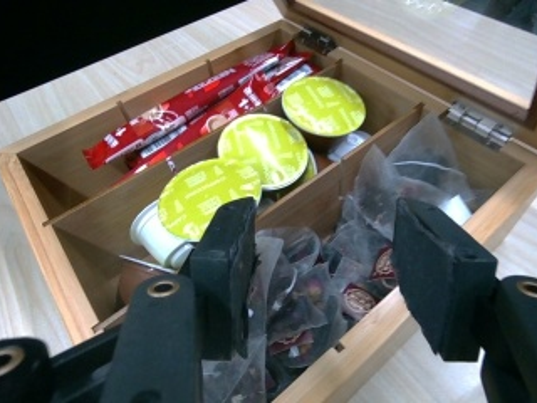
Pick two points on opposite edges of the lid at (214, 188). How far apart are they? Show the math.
Physical size ≈ 5.1 cm
Opposite edges: (163, 223), (249, 166)
Size in pixels = sqrt((249 - 163)^2 + (223 - 166)^2) = 103 px
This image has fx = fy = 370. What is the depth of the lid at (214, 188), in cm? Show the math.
Distance = focal length * physical size / size in pixels = 370 * 5.1 / 103 = 18.3 cm
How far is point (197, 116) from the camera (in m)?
0.238
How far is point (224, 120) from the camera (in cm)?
23.0
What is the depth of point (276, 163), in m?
0.212
